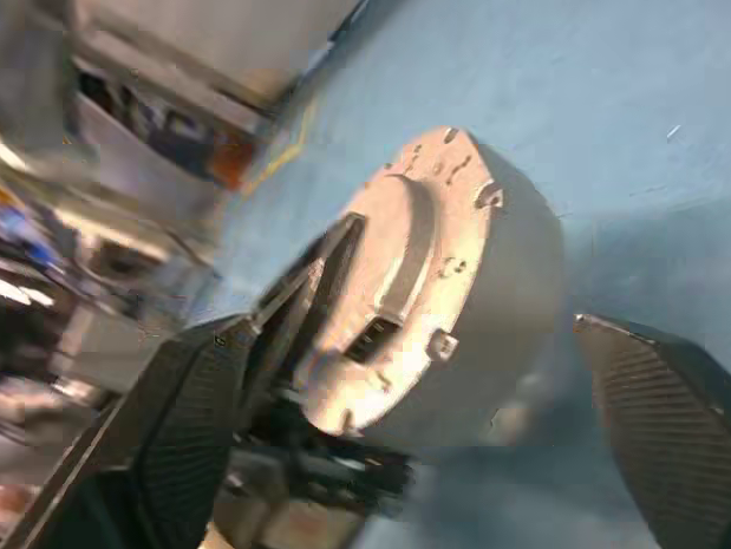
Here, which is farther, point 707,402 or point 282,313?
point 282,313

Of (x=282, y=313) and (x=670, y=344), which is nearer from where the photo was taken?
(x=670, y=344)

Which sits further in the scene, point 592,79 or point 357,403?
point 592,79

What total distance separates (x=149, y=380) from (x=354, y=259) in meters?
0.06

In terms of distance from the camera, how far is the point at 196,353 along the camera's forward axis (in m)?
0.07

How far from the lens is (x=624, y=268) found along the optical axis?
0.17 m

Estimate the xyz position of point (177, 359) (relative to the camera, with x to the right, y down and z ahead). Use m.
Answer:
(-0.030, 0.014, 0.073)

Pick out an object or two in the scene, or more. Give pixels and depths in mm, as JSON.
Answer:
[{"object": "lid", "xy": [396, 283], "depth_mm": 97}]

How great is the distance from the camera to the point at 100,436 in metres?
0.06

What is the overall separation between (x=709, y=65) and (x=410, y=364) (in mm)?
166

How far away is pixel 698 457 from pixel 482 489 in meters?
0.12

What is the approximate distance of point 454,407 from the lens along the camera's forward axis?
97mm

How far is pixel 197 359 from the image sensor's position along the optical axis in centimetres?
7.3

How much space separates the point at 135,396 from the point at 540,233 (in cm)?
8.1

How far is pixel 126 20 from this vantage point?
77.6 centimetres

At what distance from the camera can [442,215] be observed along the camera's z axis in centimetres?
10.1

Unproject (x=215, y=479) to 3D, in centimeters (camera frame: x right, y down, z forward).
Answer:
(-2.6, 3.5, 7.9)

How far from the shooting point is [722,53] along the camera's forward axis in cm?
16.5
